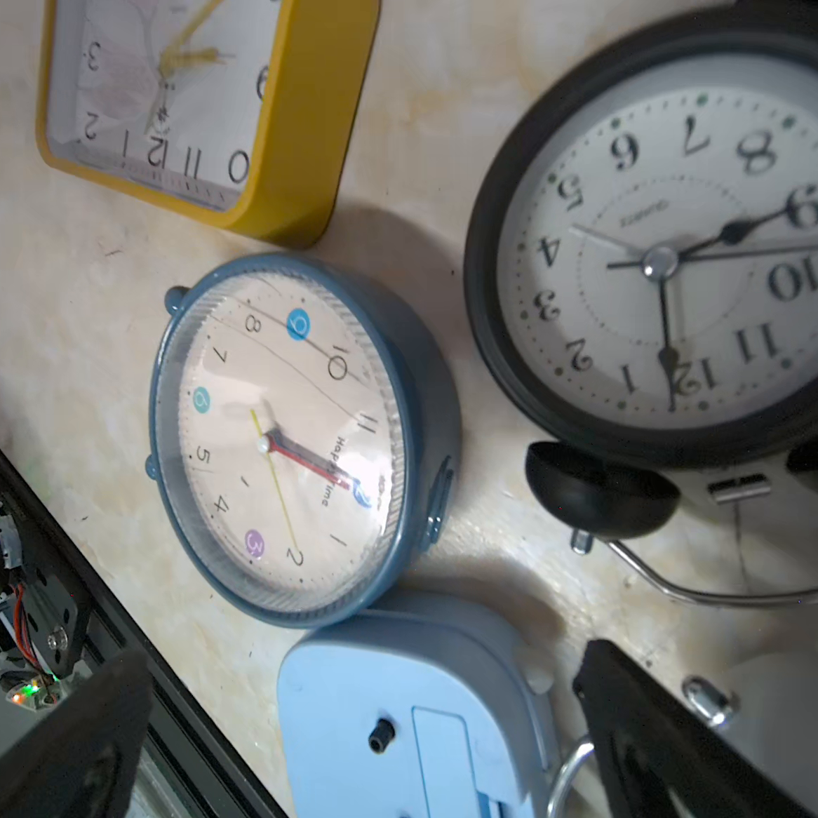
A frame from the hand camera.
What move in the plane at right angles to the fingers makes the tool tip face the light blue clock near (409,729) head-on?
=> 0.013 metres to the right; 0.060 metres down
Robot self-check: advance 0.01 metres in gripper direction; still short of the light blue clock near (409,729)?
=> yes
